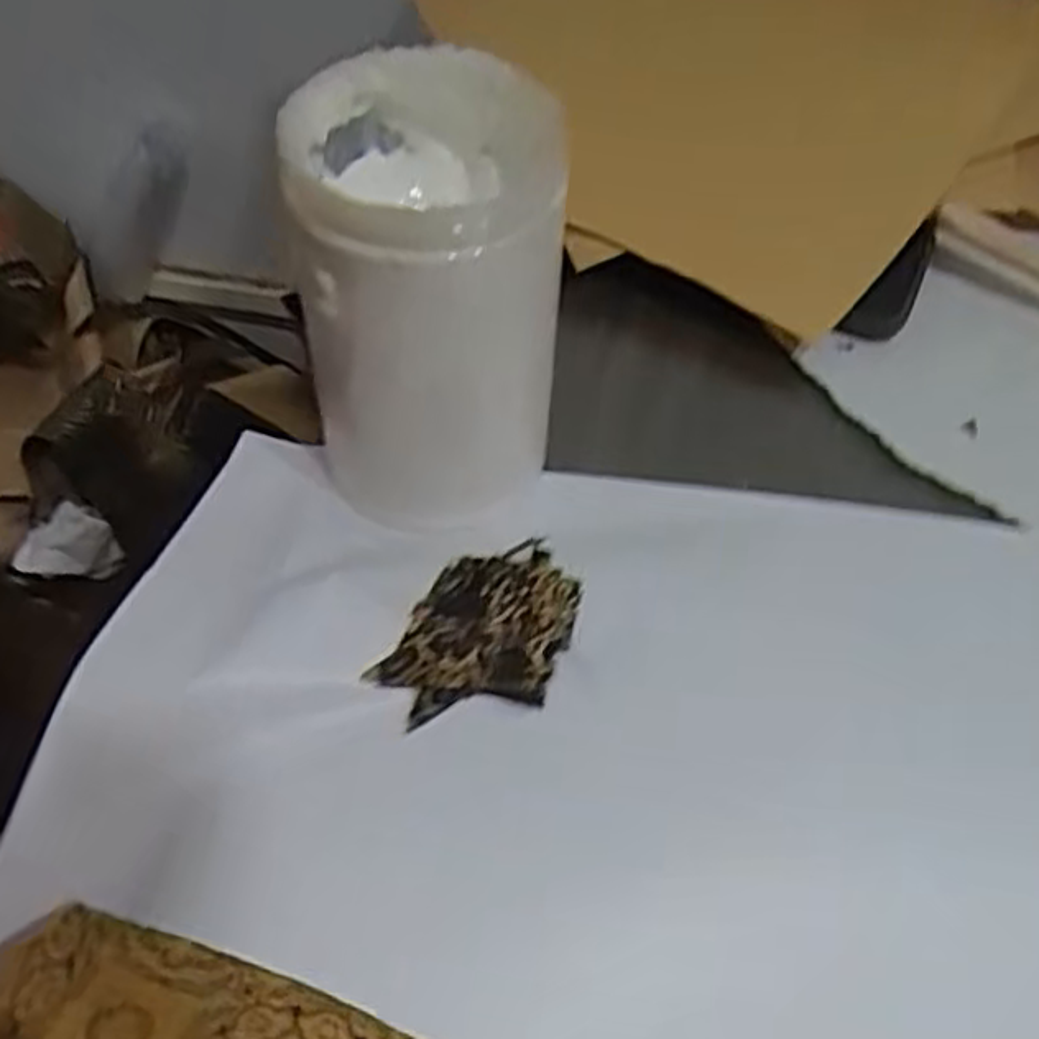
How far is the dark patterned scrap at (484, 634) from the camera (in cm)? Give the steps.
Endpoints: (548, 548), (407, 732)
Actual span ≈ 7.6 cm
Span in pixels = √((548 - 407)² + (732 - 548)²) = 232 px
Focal length ≈ 1060 px
Distance from the camera = focal length · actual span / span in pixels = 1060 · 7.6 / 232 = 34.7 cm
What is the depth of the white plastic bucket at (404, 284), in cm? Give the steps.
Endpoints: (420, 45), (420, 526)
Actual span ≈ 15.9 cm
Span in pixels = 526 - 45 = 481 px
Distance from the camera = focal length · actual span / span in pixels = 1060 · 15.9 / 481 = 35.0 cm
